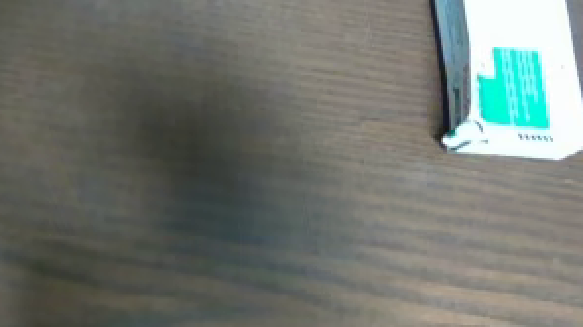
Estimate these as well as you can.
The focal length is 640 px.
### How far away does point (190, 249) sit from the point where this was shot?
It's about 9.0 inches away.

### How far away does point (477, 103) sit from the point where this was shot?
It's about 10.0 inches away.

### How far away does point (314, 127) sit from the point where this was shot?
It's about 10.2 inches away.

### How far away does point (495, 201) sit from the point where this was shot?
It's about 10.5 inches away.

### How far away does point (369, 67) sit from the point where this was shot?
It's about 10.8 inches away.

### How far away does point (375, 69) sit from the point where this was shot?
It's about 10.8 inches away.

